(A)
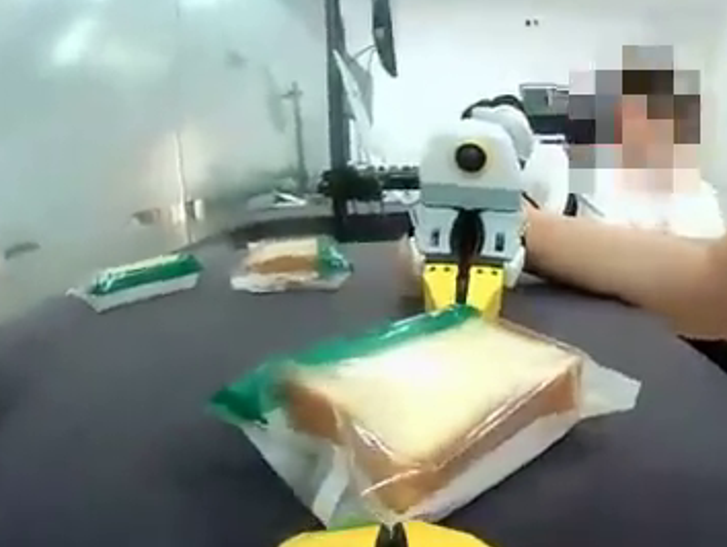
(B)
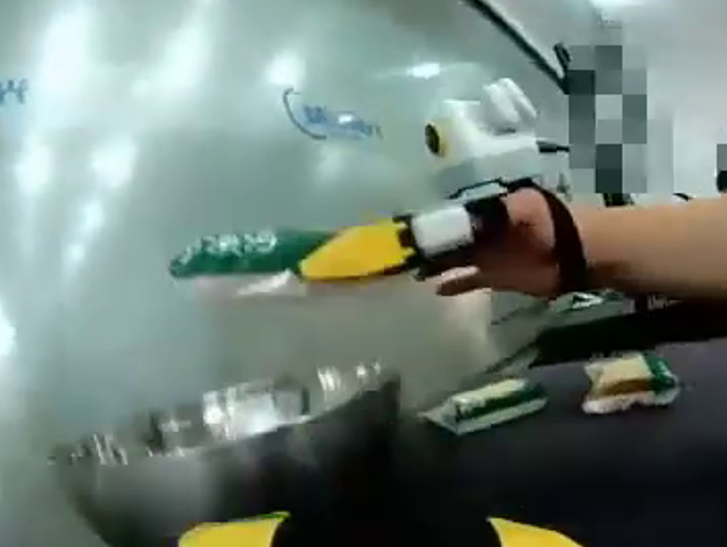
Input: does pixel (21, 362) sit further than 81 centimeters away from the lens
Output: no
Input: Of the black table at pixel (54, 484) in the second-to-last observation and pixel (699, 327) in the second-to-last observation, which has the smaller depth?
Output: the black table at pixel (54, 484) in the second-to-last observation
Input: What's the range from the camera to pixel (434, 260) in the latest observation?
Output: 27.5 centimeters
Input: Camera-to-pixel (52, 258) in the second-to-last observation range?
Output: 53.0 centimeters
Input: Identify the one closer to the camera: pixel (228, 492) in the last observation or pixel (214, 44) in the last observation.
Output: pixel (228, 492) in the last observation
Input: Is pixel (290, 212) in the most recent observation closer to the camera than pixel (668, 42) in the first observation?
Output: yes
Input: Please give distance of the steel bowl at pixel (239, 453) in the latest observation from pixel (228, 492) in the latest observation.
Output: 2.0 centimeters
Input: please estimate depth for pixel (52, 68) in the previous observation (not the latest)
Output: 48.5 centimeters
